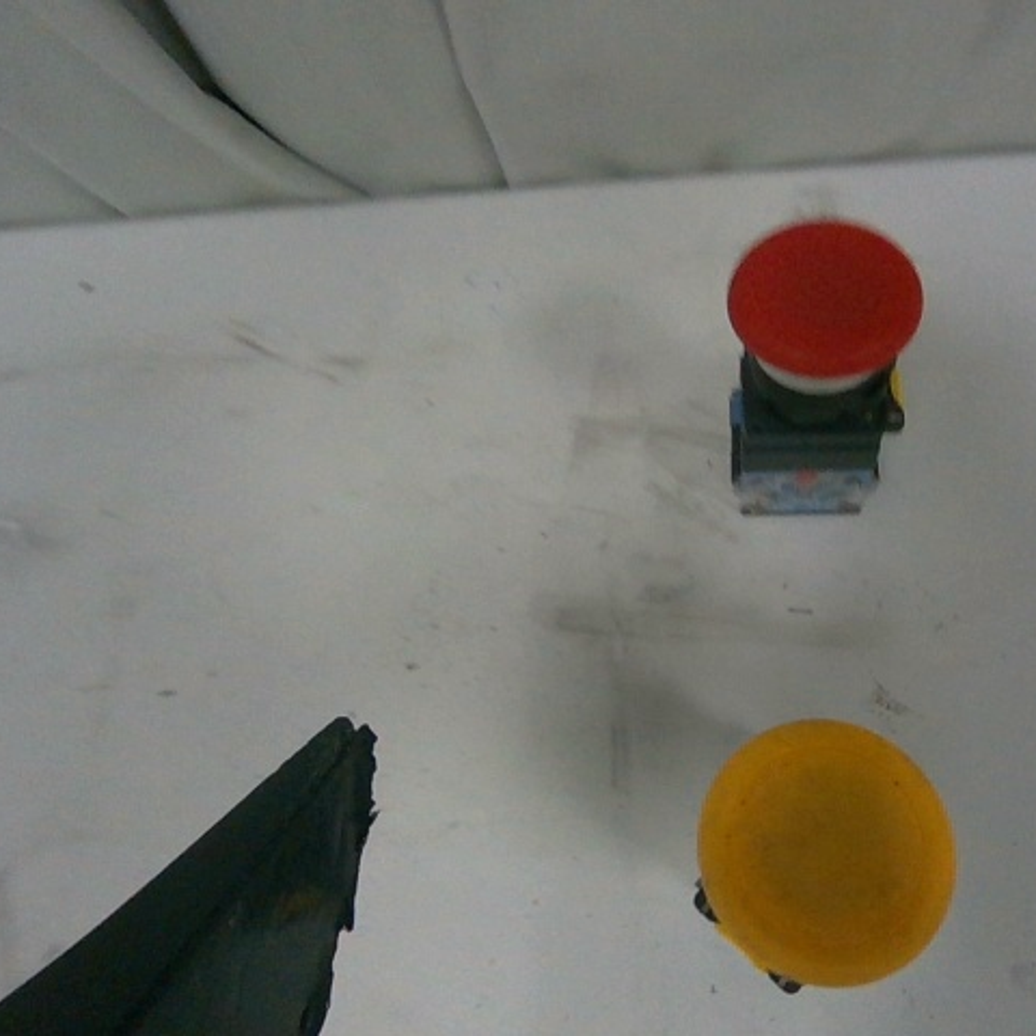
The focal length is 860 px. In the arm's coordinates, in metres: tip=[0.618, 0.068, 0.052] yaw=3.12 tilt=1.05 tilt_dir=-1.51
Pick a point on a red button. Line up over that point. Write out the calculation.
Red button: at (821, 357)
Spot straight below the gripper: (694, 798)
Error right in the image ~ 0.027 m
Error up in the image ~ 0.081 m
Image right, in the arm's axes = (cos(yaw), sin(yaw)) = (cos(3.12), sin(3.12)) = (-1.000, 0.022)
Image up, in the arm's axes = (-sin(yaw), cos(yaw)) = (-0.022, -1.000)
Move = error right * image right + error up * image up = 0.027 * (-1.000, 0.022) + 0.081 * (-0.022, -1.000) = (-0.029, -0.080) m
Goal = tip + move = (0.618, 0.068) + (-0.029, -0.080) = (0.589, -0.012) m
Length of the move = sqrt((-0.029)**2 + (-0.080)**2) = 0.085 m
Lined up already (within 0.02 m)? 0.085 >= 0.02, so no
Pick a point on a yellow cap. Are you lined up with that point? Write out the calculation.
Yellow cap: at (827, 853)
Spot straight below the gripper: (694, 798)
Error right in the image ~ 0.020 m
Error up in the image ~ -0.009 m
Image right, in the arm's axes = (cos(yaw), sin(yaw)) = (cos(3.12), sin(3.12)) = (-1.000, 0.022)
Image up, in the arm's axes = (-sin(yaw), cos(yaw)) = (-0.022, -1.000)
Move = error right * image right + error up * image up = 0.020 * (-1.000, 0.022) + (-0.009) * (-0.022, -1.000) = (-0.020, 0.009) m
Goal = tip + move = (0.618, 0.068) + (-0.020, 0.009) = (0.598, 0.077) m
Length of the move = sqrt((-0.020)**2 + 0.009**2) = 0.022 m
Lined up (within 0.02 m)? 0.022 >= 0.02, so no
